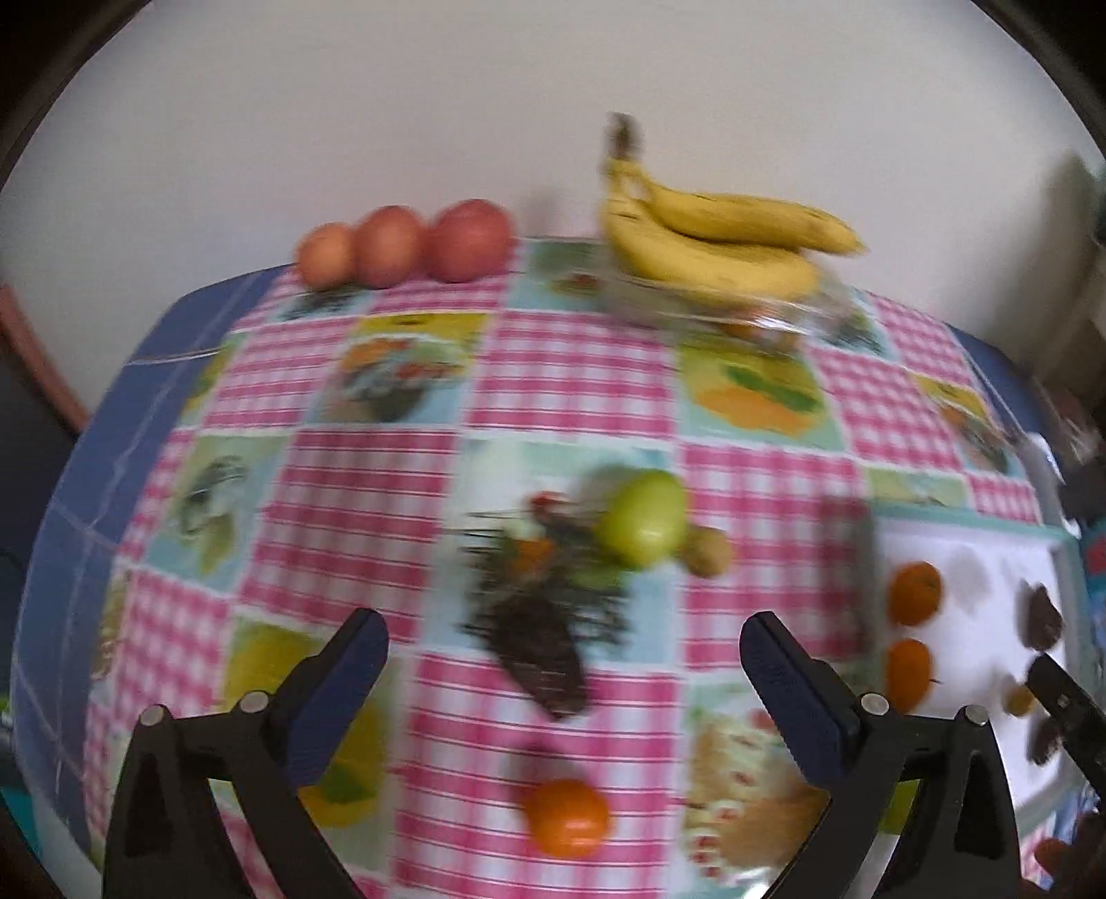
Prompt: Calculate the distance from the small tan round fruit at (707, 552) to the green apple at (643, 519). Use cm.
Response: 3.5 centimeters

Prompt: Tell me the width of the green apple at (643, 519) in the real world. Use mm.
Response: 44 millimeters

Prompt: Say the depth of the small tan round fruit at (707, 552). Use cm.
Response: 18.1 centimeters

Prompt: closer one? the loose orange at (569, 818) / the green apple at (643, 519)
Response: the loose orange

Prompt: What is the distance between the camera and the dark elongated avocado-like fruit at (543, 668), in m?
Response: 0.154 meters

